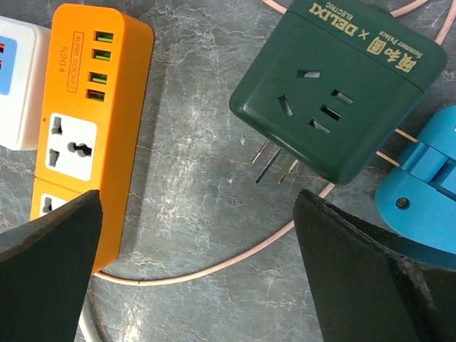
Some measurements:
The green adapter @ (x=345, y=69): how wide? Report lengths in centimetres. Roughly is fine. I'd estimate 5 cm.
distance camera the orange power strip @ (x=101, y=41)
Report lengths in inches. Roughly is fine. Roughly 7 in from the viewpoint.
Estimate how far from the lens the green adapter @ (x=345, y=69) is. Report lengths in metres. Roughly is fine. 0.11 m or so.
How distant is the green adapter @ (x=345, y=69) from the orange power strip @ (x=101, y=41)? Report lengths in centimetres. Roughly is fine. Somewhere around 13 cm.
